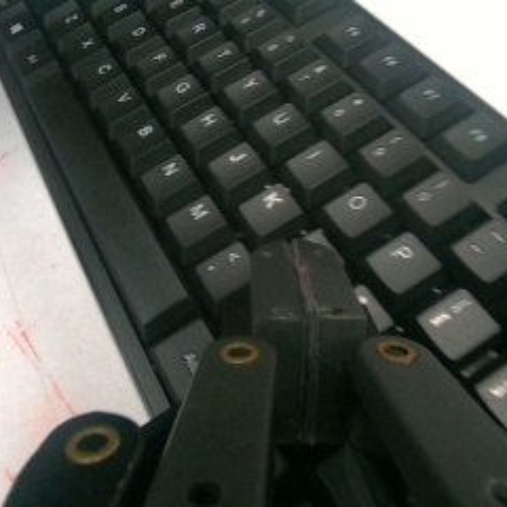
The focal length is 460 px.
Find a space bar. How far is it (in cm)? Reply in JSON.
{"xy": [148, 284], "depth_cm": 12.4}
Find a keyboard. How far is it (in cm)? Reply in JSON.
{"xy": [241, 123], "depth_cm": 14.6}
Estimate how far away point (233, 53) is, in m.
0.158
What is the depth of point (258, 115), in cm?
14.6
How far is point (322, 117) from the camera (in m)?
0.139
